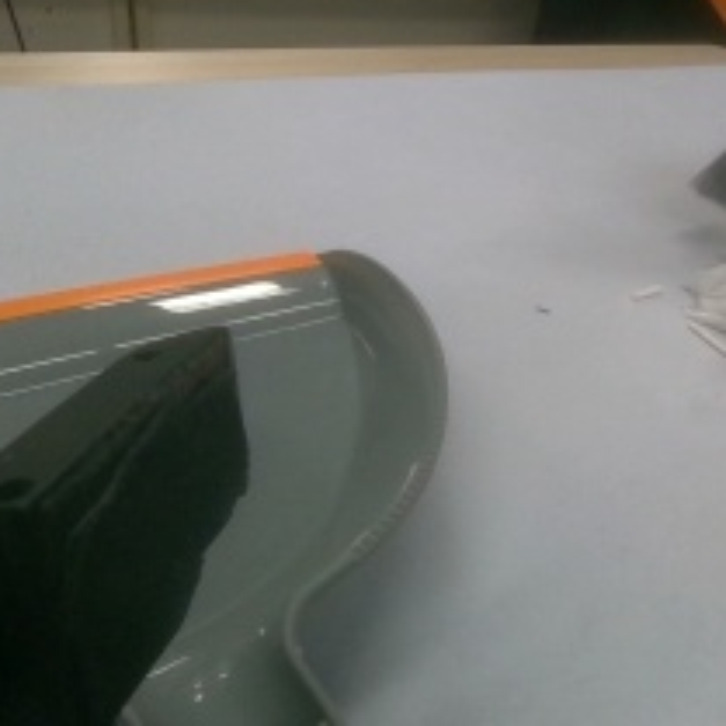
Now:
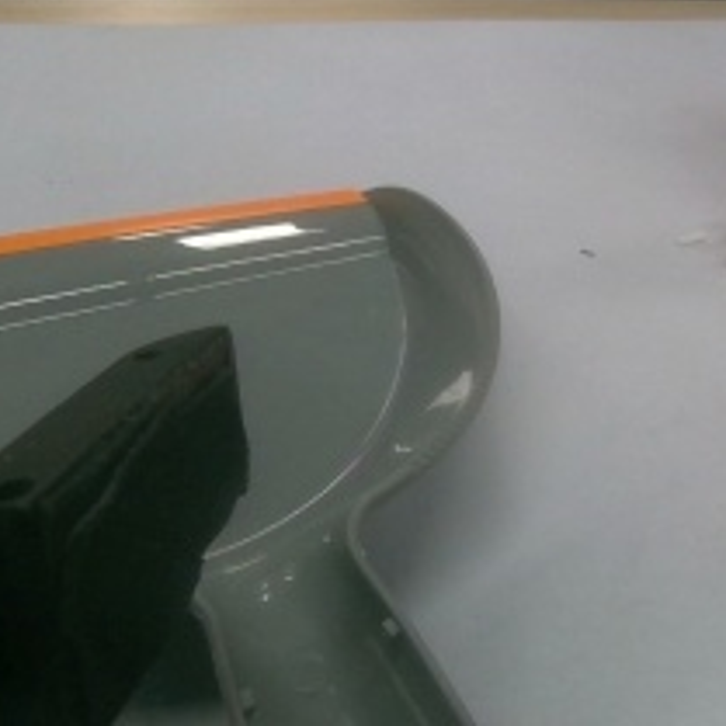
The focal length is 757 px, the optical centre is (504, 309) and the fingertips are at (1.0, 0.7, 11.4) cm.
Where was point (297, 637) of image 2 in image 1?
out of view
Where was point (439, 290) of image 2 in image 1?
[390, 353]
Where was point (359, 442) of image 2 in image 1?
[308, 520]
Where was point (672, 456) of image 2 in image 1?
[626, 521]
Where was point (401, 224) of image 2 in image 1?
[354, 287]
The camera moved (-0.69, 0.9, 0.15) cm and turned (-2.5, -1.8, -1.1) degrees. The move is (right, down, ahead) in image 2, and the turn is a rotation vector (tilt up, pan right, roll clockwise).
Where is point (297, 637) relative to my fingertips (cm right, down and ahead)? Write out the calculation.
Match in image 1: out of view, so can't triangulate
Estimated depth: about 12.4 cm
Right of the camera = (x - centre x) * depth / focal length = (297 - 504) * 12.4 / 757 = -3.4 cm
Down from the camera = (y - centre y) * depth / focal length = (637 - 309) * 12.4 / 757 = 5.4 cm
Offset = (right, down, depth) - fingertips = (-3.4, 5.4, 12.4) - (1.0, 0.7, 11.4) = (-4.4, 4.7, 1.0) cm
If I closed now, would that point be between the fingertips? no
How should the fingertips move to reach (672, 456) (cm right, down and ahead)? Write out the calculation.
Match in image 1: (626, 521)
Lens distortion: small
With the camera's turn undone = (626, 521) rotated by (2.5, 1.8, 1.1) degrees = (645, 489)
Shift in y = 489 - 456 = 33 px
Pixels from centre = 489 - 309 = 180 px
Depth = (focal length * move down - pixels from centre * move ahead) / shift = (757 * 0.9 - 180 * 0.15) / 33 = (681.3 - 27) / 33 = 654.3 / 33 = 19.8 cm
Right of the camera = (x - centre x) * depth / focal length = (672 - 504) * 19.8 / 757 = 4.4 cm
Down from the camera = (y - centre y) * depth / focal length = (456 - 309) * 19.8 / 757 = 3.8 cm
Offset = (right, down, depth) - fingertips = (4.4, 3.8, 19.8) - (1.0, 0.7, 11.4) = (3.4, 3.1, 8.4) cm
If I closed now, would that point be between the fingertips? no
